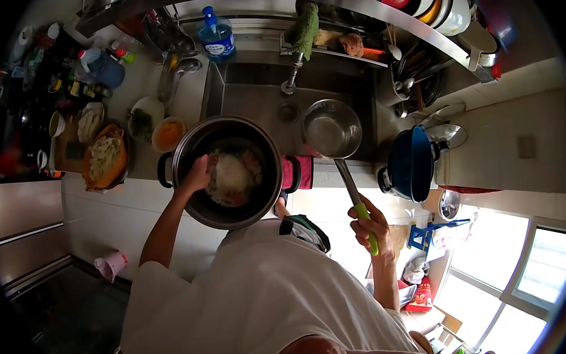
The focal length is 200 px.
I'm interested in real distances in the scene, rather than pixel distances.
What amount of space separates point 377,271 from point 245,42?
0.884 m

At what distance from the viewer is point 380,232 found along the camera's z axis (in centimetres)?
34.4

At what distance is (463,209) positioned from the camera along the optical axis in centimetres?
127.9

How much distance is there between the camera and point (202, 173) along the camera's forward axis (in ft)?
1.599

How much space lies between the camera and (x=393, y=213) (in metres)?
1.631

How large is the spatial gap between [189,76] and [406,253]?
2.165 meters

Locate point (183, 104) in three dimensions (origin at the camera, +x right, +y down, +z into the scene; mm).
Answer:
(-355, -255, 608)

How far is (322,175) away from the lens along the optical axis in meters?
0.700

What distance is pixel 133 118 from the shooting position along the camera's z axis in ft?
1.887

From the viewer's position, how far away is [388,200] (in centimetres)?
161.9

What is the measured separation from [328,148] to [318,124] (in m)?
0.077

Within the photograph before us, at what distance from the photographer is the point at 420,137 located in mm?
544

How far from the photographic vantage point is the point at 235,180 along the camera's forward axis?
59.1 centimetres

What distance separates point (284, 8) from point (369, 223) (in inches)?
26.79

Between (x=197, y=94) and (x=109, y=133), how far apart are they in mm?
399

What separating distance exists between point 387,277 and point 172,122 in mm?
745

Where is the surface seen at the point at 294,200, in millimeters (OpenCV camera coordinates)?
(83, 177, 1495)

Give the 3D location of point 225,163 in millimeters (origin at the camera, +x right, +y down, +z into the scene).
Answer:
(-177, -40, 591)
